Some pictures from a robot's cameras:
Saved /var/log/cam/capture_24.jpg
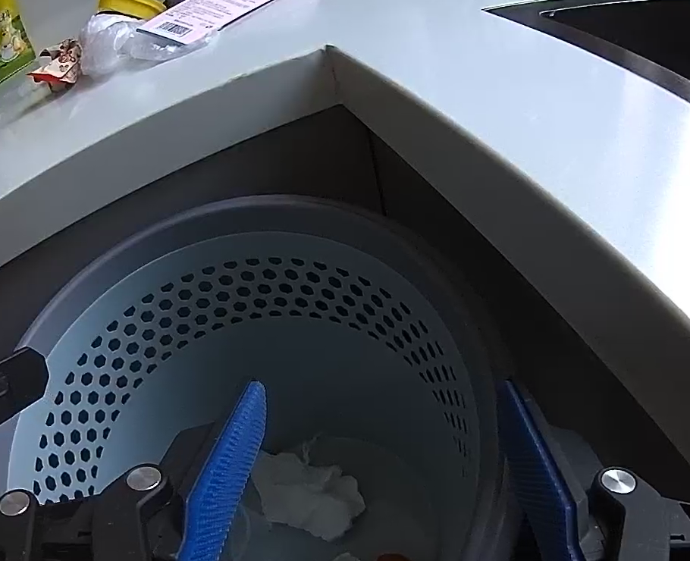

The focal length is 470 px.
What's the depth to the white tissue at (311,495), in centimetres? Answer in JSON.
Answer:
{"value_cm": 36.2}
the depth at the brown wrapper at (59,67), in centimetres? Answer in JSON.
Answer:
{"value_cm": 30.3}
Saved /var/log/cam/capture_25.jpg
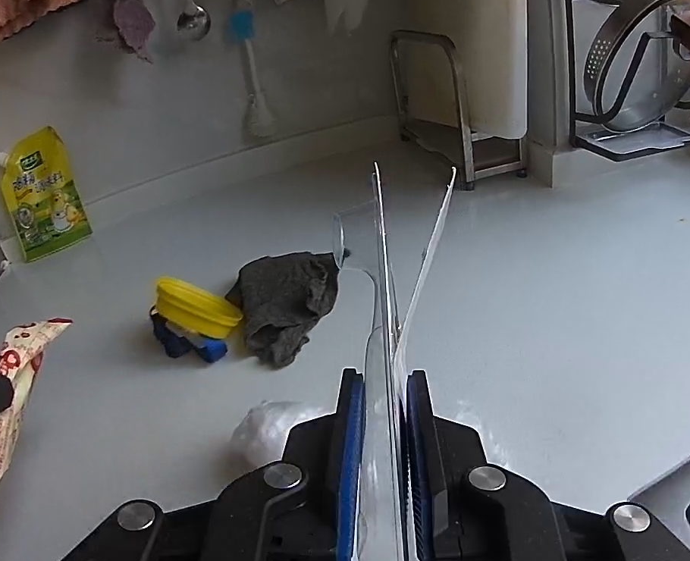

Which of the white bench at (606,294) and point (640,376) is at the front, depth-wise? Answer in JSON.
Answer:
{"value": "point (640,376)"}
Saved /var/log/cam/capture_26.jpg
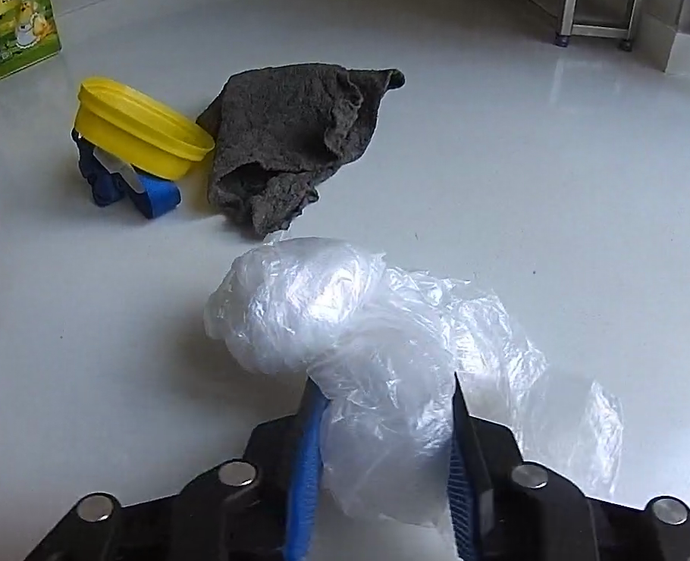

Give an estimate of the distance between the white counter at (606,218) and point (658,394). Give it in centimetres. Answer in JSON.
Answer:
{"value_cm": 8.6}
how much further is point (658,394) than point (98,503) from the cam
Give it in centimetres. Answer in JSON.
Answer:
{"value_cm": 5.9}
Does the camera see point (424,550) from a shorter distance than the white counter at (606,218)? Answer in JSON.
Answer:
{"value": true}
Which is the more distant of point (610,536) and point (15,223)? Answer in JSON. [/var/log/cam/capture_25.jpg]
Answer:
{"value": "point (15,223)"}
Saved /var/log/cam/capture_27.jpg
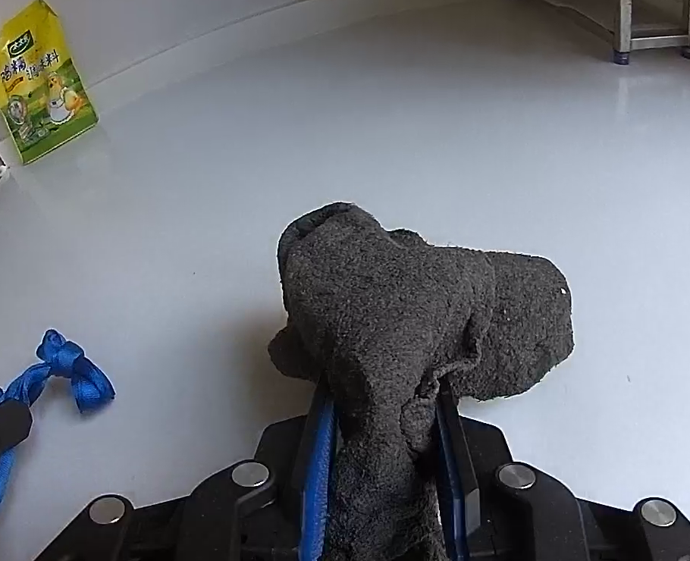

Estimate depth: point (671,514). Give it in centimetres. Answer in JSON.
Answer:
{"value_cm": 5.7}
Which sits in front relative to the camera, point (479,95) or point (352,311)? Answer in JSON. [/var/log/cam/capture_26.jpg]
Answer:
{"value": "point (352,311)"}
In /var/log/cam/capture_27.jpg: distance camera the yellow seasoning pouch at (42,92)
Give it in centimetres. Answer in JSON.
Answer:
{"value_cm": 42.9}
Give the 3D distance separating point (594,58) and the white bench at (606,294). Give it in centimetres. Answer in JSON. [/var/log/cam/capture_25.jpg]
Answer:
{"value_cm": 22.9}
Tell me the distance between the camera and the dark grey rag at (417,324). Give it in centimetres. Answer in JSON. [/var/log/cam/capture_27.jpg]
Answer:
{"value_cm": 10.8}
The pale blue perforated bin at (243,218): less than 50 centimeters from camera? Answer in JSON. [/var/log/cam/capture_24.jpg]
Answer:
{"value": true}
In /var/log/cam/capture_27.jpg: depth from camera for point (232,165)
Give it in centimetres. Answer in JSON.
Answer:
{"value_cm": 29.6}
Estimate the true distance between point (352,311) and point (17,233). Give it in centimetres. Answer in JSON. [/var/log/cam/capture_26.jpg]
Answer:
{"value_cm": 20.5}
